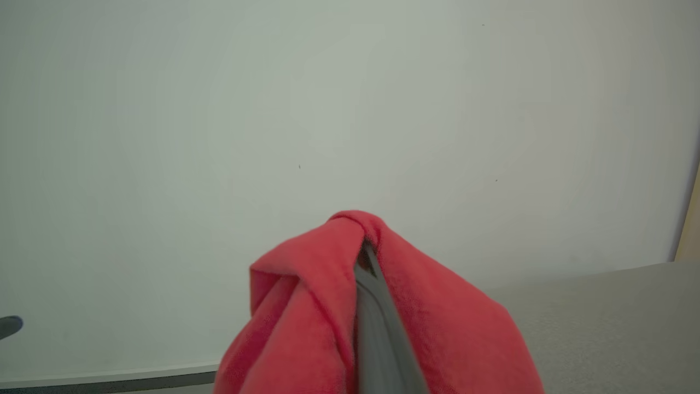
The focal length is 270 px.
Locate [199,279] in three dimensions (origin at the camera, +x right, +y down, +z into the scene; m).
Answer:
(-0.378, 0.151, 0.669)

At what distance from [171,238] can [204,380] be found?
412 millimetres

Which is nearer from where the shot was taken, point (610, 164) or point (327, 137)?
point (327, 137)

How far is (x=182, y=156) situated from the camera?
0.599 m

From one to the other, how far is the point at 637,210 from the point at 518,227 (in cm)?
45.6

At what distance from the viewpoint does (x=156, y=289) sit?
0.655 m

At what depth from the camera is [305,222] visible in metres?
0.678

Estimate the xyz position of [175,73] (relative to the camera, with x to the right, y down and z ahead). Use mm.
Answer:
(-373, -316, 560)

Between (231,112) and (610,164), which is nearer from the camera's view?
(231,112)

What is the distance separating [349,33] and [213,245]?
593mm

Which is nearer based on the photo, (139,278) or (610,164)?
(139,278)

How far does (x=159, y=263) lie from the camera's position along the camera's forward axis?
643 mm

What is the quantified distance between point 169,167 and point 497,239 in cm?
87.8

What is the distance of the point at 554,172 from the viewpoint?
74.5 cm

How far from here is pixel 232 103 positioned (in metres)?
0.592

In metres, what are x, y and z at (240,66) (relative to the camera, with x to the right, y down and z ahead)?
(-0.238, -0.336, 0.577)

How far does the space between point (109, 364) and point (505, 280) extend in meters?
1.144

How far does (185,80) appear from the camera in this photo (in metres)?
0.566

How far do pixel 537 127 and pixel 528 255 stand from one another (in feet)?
1.228

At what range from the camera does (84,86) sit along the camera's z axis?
1.757 feet

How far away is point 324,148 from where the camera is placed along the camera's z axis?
2.114 feet
